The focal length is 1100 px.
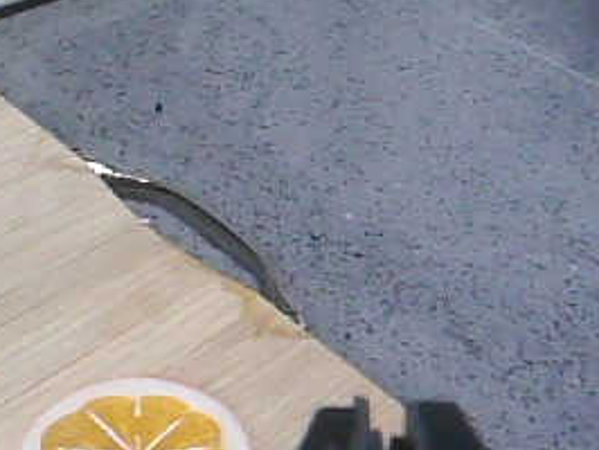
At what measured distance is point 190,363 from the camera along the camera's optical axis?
30.9cm

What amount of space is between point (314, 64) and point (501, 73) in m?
0.08

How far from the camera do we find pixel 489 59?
18.80 inches

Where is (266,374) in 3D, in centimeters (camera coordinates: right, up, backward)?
(-0.9, -4.2, -30.8)

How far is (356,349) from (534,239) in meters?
0.09

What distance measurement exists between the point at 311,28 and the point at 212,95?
2.80 inches

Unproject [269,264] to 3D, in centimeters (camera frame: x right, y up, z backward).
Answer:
(-1.0, -1.3, -36.6)

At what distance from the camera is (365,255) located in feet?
1.23

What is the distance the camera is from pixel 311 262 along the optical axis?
369mm

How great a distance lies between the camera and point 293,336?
32.0 centimetres

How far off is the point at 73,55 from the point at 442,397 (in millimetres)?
222

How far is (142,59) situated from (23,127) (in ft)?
0.27

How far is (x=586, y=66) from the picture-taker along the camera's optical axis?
0.48 meters

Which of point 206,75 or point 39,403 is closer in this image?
point 39,403

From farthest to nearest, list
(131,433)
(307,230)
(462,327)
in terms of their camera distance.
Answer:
(307,230)
(462,327)
(131,433)

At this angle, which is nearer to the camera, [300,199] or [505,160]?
[300,199]

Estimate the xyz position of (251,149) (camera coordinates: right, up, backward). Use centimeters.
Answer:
(-1.8, 2.8, -41.6)

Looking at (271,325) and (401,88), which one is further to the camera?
(401,88)

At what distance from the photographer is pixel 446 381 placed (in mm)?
332

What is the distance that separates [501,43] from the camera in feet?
1.61

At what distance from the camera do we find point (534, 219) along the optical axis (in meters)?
0.40

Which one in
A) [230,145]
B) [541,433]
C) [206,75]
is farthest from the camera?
[206,75]

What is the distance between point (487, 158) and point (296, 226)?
87 mm
